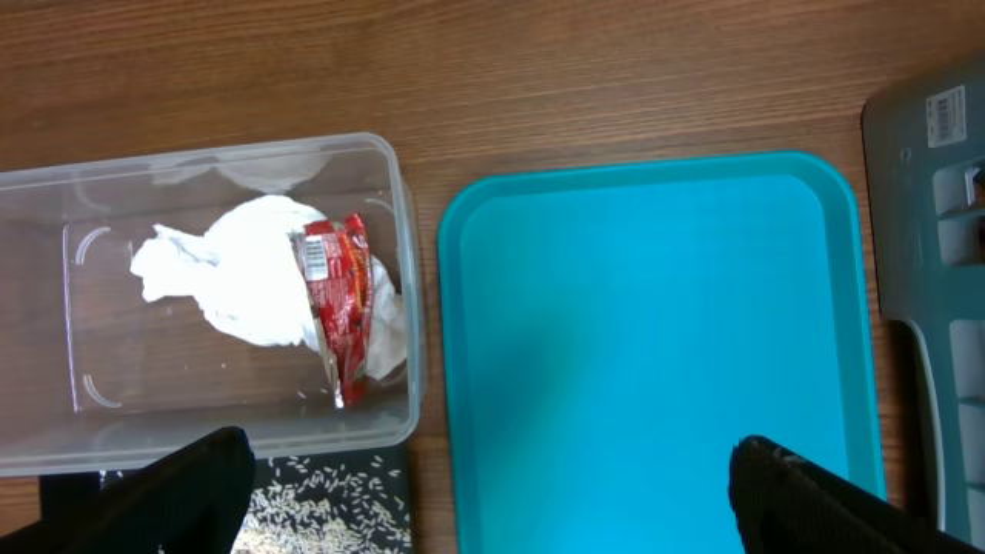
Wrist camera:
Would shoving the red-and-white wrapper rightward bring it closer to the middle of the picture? Yes
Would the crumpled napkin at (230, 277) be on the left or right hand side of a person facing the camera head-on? Right
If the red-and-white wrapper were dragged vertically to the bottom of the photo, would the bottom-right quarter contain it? No
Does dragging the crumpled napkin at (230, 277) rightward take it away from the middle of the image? No
